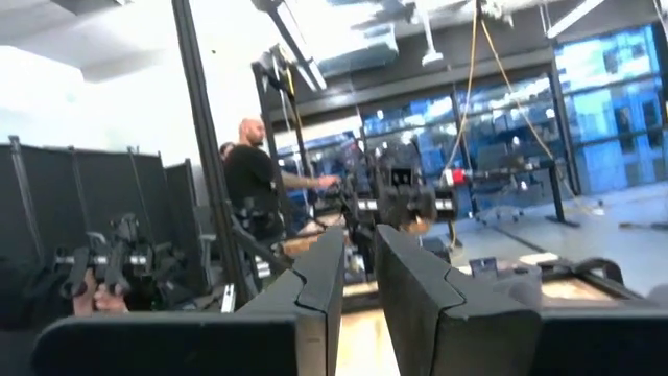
Could you estimate how far the spot at column 570, row 111 is from the camera? Round it.
=> ~4.4 meters.
Depth to the spot at column 260, row 167, please. Round it.
=> ~2.1 meters.
Compared with the spot at column 473, row 73, is the spot at column 125, row 182 farther from the camera? Reply YES or NO.
=> NO.
So how far away from us is the spot at column 576, row 211 in this picture? Round it.
=> ~4.5 meters.
